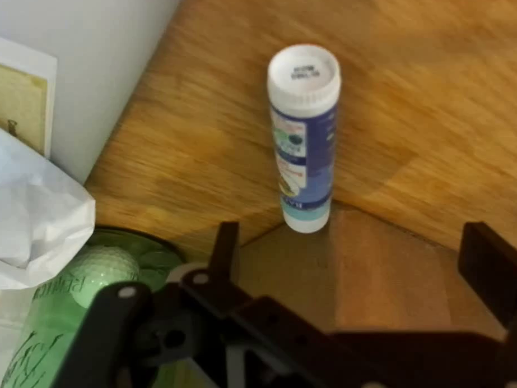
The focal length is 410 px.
- the small white bottle width: 0.020 m.
- 3D distance between the small white bottle located at <304, 69> and the white plastic bag located at <3, 212>: 0.131 m.
- the white plastic bag z distance from camera: 0.162 m.
